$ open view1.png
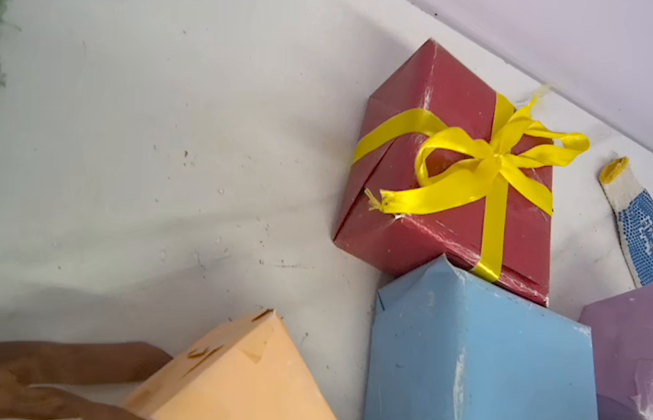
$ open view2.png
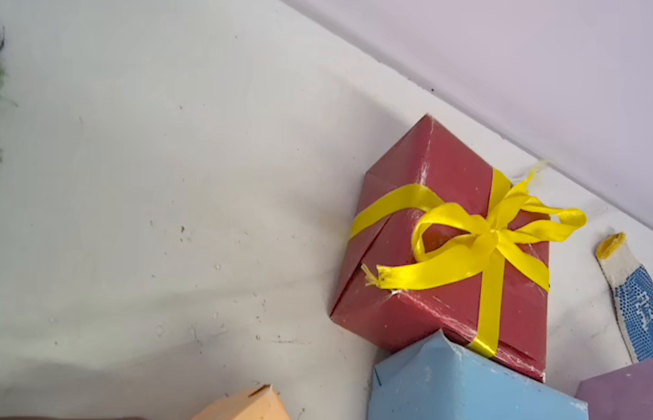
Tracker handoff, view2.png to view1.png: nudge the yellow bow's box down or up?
up

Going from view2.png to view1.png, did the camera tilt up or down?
down

